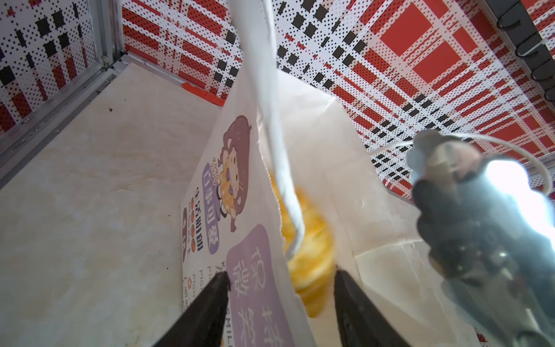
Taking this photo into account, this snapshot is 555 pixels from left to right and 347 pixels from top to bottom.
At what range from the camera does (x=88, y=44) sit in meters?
0.394

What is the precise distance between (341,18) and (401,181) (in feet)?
2.051

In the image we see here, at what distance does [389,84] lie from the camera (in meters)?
0.494

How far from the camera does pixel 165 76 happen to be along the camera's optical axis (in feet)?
1.544

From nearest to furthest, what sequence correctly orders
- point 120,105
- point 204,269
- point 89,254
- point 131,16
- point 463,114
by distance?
point 204,269 → point 89,254 → point 120,105 → point 131,16 → point 463,114

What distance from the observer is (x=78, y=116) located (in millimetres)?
320

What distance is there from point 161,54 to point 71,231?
1.294 ft

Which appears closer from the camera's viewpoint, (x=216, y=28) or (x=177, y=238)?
(x=177, y=238)

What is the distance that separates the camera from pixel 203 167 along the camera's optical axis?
0.225 meters

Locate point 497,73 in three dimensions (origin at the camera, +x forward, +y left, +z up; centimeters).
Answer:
(44.9, -49.7, 21.3)

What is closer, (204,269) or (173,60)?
(204,269)

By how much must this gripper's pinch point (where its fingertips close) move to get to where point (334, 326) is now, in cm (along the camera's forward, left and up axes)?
(7.6, -4.7, -7.6)

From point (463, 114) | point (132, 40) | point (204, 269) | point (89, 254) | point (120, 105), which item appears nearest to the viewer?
point (204, 269)

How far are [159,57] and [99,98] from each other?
0.589 ft

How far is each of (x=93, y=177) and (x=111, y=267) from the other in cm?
12.9

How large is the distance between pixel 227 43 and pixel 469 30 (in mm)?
504

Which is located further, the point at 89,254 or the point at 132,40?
the point at 132,40

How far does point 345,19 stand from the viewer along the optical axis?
393mm

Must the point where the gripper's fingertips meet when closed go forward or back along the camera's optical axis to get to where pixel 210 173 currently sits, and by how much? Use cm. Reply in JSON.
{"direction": "forward", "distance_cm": 10.4}

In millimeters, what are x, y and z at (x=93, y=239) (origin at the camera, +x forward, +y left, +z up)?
(259, 250, -85)

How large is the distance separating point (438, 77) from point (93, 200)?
72.1 centimetres

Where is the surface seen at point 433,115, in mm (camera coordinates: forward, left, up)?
(553, -431, 148)

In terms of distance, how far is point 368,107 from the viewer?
55.1 centimetres

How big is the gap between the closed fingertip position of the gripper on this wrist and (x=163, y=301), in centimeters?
26.1

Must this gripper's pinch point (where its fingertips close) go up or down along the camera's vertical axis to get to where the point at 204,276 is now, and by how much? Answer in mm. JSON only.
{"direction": "down", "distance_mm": 39}

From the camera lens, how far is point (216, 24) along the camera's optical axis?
0.411m

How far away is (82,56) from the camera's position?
39.1cm
